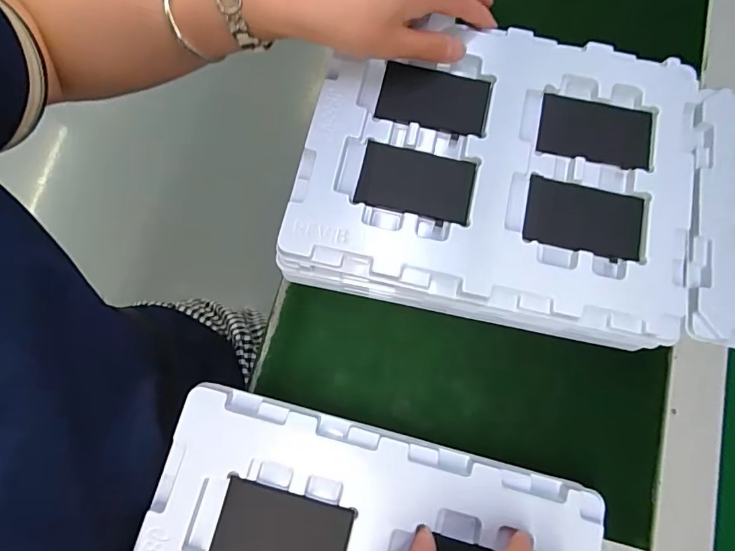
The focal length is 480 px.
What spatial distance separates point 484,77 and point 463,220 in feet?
0.387

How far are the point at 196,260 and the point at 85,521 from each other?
2.105 ft

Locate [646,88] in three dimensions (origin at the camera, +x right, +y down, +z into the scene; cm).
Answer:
(21.0, -14.1, 36.5)

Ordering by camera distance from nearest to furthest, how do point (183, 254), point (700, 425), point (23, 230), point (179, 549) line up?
point (23, 230), point (179, 549), point (700, 425), point (183, 254)

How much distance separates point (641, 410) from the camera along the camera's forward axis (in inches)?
13.87

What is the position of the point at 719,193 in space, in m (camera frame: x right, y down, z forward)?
(0.282, -0.065, 0.388)

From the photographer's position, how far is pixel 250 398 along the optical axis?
330mm

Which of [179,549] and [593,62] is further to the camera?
[593,62]

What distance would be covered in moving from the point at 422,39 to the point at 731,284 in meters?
0.296

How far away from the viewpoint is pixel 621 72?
1.209 feet

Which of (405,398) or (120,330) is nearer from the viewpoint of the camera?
(120,330)

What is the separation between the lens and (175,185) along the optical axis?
30.65 inches

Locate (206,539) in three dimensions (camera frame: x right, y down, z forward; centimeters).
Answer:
(-10.1, 16.5, 30.4)

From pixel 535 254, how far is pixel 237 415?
0.227 metres

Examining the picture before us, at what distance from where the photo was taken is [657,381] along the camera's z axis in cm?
35.7

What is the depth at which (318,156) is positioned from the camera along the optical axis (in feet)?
1.144

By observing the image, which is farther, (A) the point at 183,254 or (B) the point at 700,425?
(A) the point at 183,254

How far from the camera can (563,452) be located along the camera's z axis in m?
0.348

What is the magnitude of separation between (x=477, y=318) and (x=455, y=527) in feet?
0.468

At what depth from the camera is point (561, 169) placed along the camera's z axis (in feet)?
1.164

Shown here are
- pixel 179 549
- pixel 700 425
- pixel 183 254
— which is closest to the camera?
pixel 179 549

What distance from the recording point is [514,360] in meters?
0.364

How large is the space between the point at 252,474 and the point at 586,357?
0.253 meters
